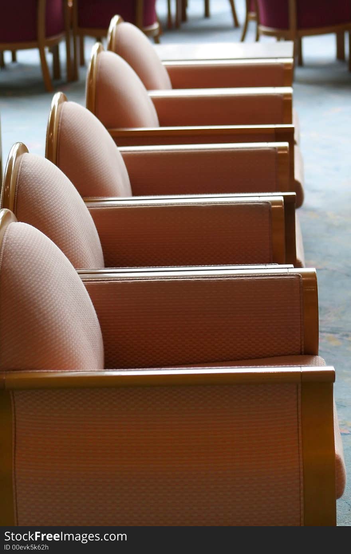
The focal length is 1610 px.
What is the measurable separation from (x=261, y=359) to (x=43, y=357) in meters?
0.87

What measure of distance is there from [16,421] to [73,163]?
1587 mm

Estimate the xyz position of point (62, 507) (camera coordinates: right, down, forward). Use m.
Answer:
(-0.19, 0.39, 2.71)

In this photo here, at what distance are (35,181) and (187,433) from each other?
0.89m

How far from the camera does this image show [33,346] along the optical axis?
2674 mm

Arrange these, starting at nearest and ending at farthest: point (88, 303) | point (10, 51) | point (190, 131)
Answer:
point (88, 303) < point (190, 131) < point (10, 51)

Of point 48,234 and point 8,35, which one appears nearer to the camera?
point 48,234

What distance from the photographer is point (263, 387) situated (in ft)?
8.67

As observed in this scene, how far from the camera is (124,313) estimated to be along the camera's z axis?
3.44m

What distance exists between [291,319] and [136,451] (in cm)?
85

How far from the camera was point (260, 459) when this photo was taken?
268 centimetres

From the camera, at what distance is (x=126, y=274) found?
3.46 meters

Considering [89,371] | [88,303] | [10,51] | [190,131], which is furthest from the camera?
[10,51]

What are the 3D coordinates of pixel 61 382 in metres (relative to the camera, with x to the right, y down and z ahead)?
(-0.18, 0.17, 2.60)

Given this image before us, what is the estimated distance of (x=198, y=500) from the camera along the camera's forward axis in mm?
2699

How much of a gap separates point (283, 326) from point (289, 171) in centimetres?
169

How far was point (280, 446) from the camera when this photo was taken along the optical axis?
2.68 m

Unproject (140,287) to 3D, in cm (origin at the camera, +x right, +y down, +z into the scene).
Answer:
(-7, 2, 341)

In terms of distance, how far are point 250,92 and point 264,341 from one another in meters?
2.94

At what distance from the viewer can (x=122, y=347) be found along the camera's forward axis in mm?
3480

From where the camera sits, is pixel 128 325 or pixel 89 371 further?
pixel 128 325

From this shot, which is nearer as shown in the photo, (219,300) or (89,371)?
(89,371)

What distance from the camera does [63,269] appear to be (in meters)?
2.97
